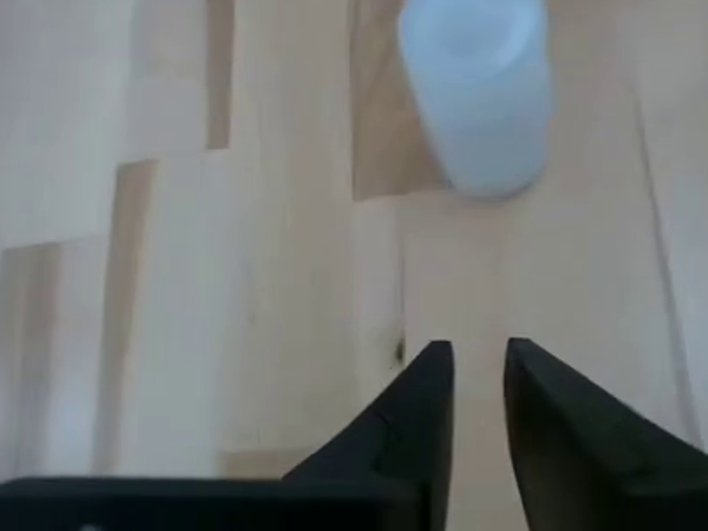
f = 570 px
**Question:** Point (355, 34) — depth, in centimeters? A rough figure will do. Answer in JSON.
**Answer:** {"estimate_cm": 20}

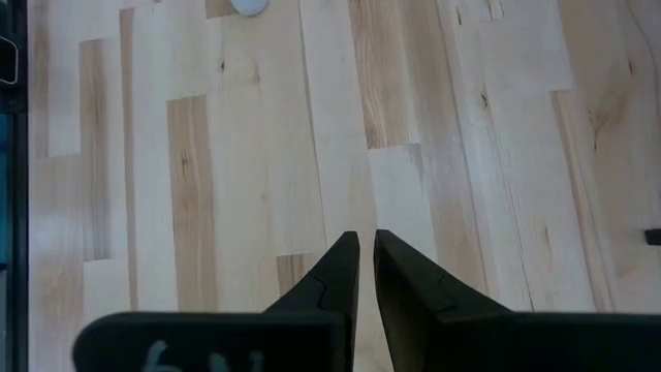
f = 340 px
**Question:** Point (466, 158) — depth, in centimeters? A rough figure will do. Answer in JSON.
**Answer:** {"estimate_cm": 27}

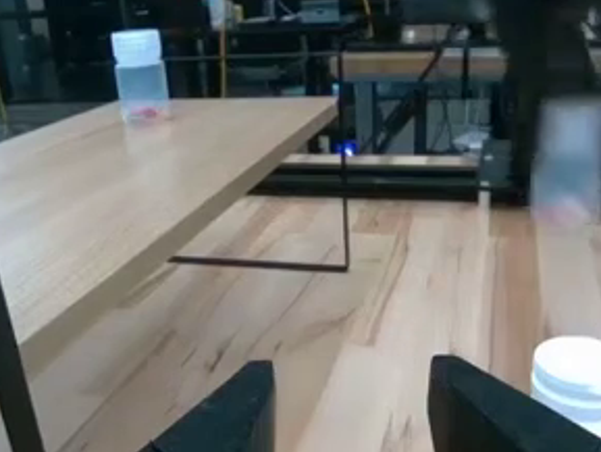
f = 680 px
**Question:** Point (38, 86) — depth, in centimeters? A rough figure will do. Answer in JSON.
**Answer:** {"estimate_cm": 362}

